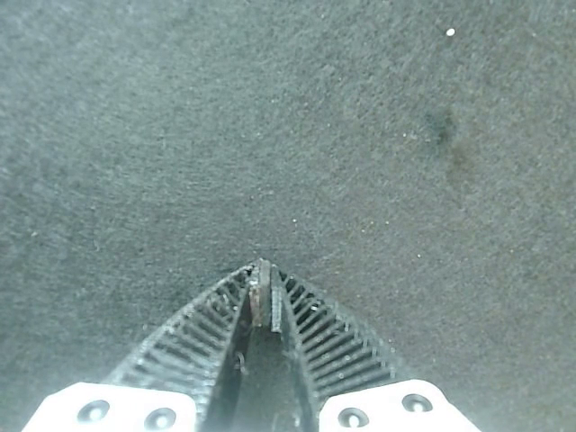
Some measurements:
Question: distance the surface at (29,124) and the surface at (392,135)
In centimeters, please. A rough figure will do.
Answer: Just about 11 cm.

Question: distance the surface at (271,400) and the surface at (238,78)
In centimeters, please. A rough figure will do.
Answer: Just about 10 cm.

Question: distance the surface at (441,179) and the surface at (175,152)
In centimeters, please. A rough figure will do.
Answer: Just about 8 cm.

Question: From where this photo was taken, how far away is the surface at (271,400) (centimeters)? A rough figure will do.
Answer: 13 cm from the camera.

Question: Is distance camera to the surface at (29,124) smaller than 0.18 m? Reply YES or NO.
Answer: YES.

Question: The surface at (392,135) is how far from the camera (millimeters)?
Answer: The surface at (392,135) sits about 123 mm away.

